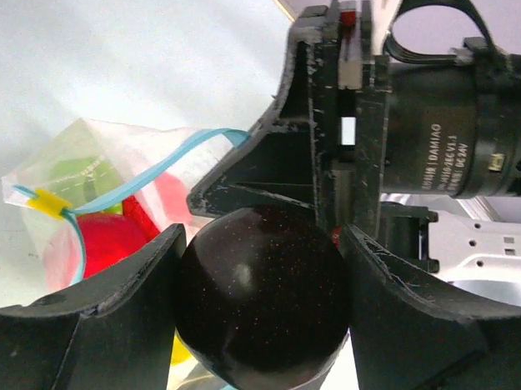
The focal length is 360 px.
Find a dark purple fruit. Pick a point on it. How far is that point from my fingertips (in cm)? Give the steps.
Where the fingertips would meet: at (267, 236), depth ≈ 14.9 cm
Dark purple fruit: at (262, 292), depth ≈ 10.6 cm
Ahead = object depth - fingertip depth = 10.6 - 14.9 = -4.3 cm
Right of the fingertips ≈ -0.1 cm
Down from the fingertips ≈ 1.1 cm
Total distance = √(ahead² + right² + down²) = √((-4.3)² + (-0.1)² + 1.1²) = 4.4 cm
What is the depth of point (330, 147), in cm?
14.0
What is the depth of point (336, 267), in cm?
11.6
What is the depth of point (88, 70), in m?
0.386
